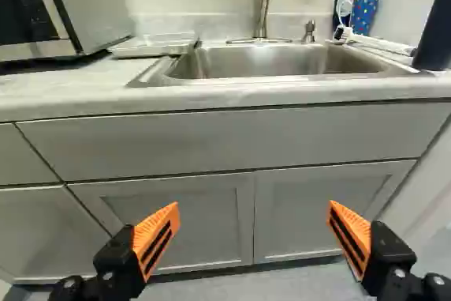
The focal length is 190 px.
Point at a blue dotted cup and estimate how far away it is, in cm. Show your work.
Location: (364, 14)
Endpoints: (351, 12), (374, 16)
Apparent size = sqrt((374 - 351)**2 + (16 - 12)**2) = 23 px
Real size ~ 8.2 cm
Depth = focal length * real size / apparent size = 190 * 8.2 / 23 = 67.7 cm
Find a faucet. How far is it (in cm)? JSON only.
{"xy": [264, 2], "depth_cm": 65.2}
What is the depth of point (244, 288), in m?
0.812
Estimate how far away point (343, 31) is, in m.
0.653
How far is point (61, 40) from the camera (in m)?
0.412
